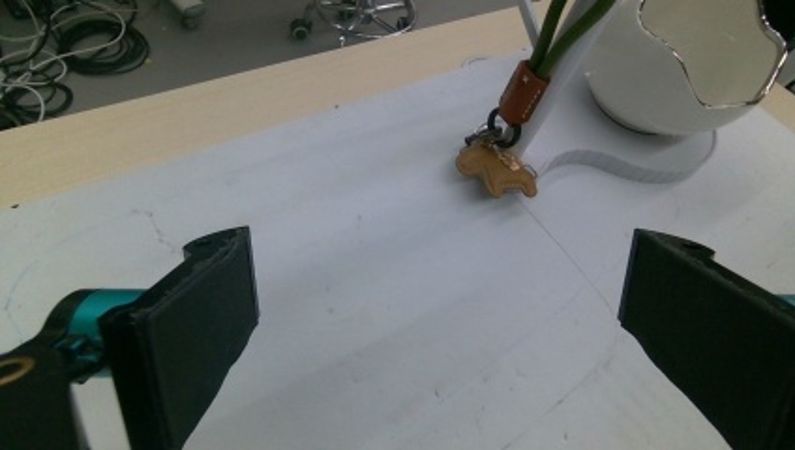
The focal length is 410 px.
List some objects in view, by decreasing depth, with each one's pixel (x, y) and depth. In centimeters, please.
1. black cable: [132, 49], 116.3 cm
2. black cable: [57, 98], 103.9 cm
3. brown animal keychain: [501, 171], 27.2 cm
4. white ceramic cup: [657, 66], 26.6 cm

